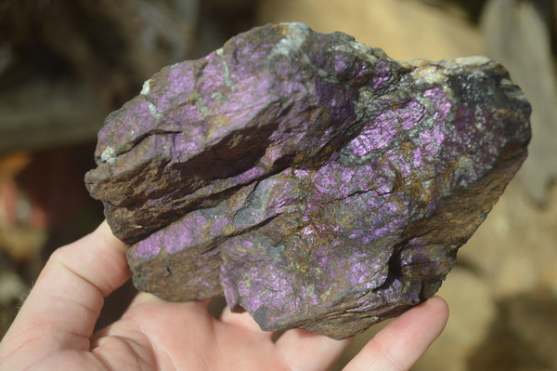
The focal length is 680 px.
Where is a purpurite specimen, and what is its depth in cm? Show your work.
Pixel: (308, 176)
Edge pixels: (93, 194), (524, 150)
Apparent span = sqrt((524 - 93)**2 + (194 - 150)**2) = 433 px
True span ~ 13.0 cm
Depth = focal length * true span / apparent span = 680 * 13.0 / 433 = 20.4 cm
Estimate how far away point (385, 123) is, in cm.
20.4
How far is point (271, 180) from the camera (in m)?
0.215
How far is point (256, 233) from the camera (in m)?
0.222
